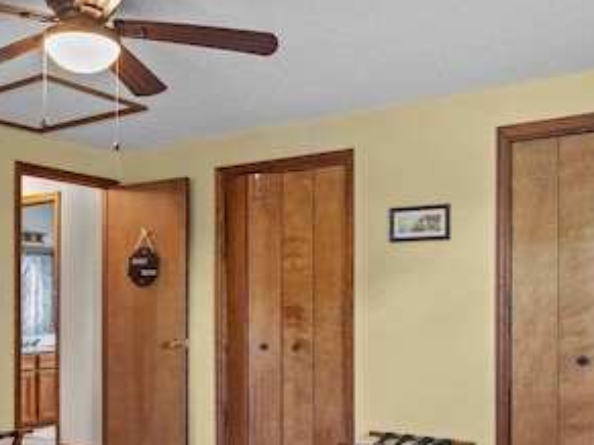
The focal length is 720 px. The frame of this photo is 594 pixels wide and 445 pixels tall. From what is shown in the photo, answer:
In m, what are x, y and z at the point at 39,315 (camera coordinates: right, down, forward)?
(-2.72, 0.98, 7.43)

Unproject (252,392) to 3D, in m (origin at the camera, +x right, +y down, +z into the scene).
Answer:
(-0.30, 1.12, 4.64)

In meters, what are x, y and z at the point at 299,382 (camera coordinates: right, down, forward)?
(0.01, 1.01, 4.46)

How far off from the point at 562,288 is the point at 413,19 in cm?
158

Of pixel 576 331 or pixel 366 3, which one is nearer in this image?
pixel 366 3

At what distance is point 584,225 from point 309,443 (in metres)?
2.03

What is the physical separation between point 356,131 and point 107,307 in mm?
2304

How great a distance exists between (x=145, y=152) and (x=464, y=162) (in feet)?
7.87

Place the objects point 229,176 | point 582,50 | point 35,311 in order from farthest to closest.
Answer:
point 35,311 > point 229,176 > point 582,50

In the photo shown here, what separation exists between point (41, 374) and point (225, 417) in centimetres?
274

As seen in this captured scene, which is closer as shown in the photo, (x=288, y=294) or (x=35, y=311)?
(x=288, y=294)

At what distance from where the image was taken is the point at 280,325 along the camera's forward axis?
15.0ft

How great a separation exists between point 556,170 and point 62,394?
4139 millimetres

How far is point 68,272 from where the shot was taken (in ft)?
19.1

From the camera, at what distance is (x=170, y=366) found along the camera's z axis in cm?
493

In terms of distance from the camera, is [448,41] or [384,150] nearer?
[448,41]

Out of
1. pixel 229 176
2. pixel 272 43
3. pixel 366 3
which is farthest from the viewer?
pixel 229 176

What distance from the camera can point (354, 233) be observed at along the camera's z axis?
4306 mm

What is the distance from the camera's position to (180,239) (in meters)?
4.95

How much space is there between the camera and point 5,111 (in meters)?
4.24

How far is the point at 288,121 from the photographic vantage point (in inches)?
181

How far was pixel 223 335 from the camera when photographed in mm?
4787

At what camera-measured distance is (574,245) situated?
3.65 m
